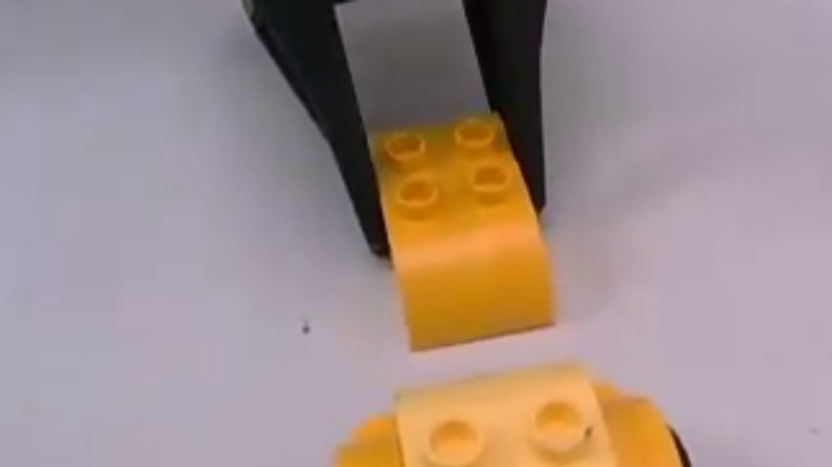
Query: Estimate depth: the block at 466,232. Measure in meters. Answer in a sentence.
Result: The block at 466,232 is at a depth of 0.212m.
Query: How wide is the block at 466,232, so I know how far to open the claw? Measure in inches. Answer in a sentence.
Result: The width across the block at 466,232 works out to 1.2in.
